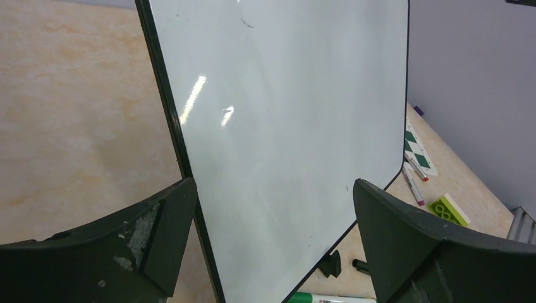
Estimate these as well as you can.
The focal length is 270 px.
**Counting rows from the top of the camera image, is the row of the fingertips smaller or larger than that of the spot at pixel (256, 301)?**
smaller

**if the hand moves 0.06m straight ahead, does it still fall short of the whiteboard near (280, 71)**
yes

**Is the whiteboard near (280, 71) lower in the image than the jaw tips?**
no

